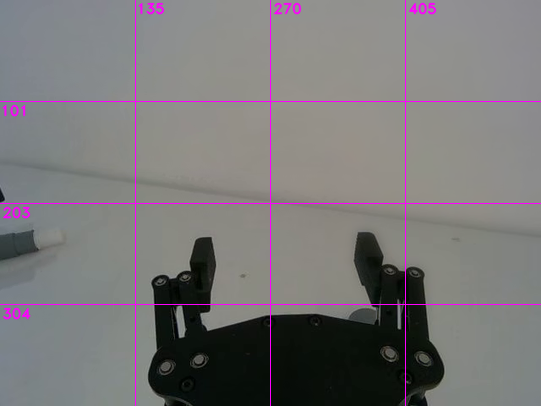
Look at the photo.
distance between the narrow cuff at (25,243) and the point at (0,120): 0.31 m
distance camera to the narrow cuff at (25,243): 0.37 m
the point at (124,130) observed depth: 0.49 m
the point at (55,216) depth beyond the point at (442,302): 0.14 m
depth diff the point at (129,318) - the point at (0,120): -0.25 m
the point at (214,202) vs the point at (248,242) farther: the point at (214,202)
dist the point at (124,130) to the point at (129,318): 0.30 m
